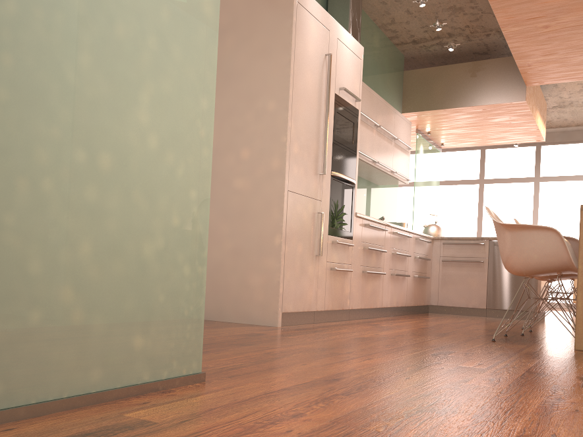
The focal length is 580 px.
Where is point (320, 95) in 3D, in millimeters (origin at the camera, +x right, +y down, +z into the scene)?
(213, -880, 4308)

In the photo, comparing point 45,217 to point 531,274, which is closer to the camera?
point 45,217

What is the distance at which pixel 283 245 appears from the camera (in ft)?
12.5

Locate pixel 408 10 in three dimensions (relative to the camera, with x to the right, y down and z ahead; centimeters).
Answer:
(131, -232, 678)

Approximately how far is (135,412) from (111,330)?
8.6 inches

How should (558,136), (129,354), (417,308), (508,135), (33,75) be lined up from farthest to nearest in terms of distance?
(558,136) → (508,135) → (417,308) → (129,354) → (33,75)

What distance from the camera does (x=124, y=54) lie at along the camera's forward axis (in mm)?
1458

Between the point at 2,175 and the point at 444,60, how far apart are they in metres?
7.79

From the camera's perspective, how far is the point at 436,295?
6755 millimetres

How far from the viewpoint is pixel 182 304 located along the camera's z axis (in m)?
1.62

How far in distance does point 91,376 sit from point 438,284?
5867 mm

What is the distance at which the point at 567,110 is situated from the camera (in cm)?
1007

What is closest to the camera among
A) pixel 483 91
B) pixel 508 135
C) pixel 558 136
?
pixel 483 91

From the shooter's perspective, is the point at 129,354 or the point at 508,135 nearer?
the point at 129,354

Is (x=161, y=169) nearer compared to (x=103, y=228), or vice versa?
(x=103, y=228)

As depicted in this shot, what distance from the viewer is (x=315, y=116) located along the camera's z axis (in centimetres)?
423

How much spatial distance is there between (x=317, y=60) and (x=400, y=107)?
3936mm

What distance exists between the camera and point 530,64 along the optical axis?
259 inches

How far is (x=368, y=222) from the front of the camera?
16.7ft

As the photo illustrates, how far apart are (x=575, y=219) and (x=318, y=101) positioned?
8294mm

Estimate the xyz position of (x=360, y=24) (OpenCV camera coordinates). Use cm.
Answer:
(69, -192, 601)

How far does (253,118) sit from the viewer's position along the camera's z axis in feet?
13.2

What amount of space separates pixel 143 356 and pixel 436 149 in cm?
870
